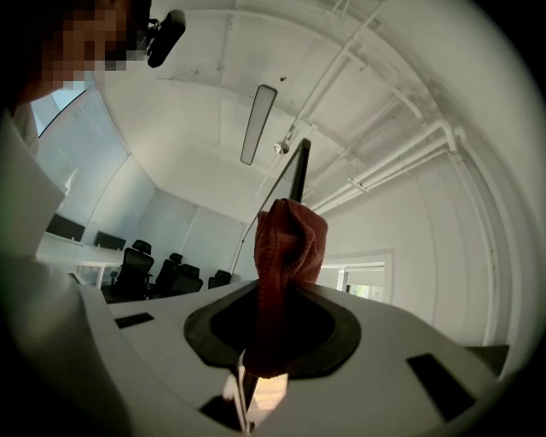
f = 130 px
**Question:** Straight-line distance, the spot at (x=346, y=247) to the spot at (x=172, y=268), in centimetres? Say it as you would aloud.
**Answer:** Three hundred twenty centimetres.

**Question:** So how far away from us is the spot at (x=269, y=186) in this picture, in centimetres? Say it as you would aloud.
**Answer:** Three hundred fifty centimetres.

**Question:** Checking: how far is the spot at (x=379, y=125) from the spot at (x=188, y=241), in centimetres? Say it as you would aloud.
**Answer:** Four hundred fifteen centimetres.

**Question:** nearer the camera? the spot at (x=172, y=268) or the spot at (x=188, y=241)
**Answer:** The spot at (x=172, y=268).

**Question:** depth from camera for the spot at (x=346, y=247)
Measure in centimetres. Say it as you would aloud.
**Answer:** One hundred eighty-six centimetres.

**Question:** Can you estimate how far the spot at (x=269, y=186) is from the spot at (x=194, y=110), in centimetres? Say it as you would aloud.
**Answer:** Two hundred fifty-five centimetres.

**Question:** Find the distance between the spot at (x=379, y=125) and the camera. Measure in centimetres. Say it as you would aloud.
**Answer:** One hundred forty-two centimetres.

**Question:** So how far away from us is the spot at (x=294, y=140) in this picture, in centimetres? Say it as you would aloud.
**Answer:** Two hundred twenty-two centimetres.

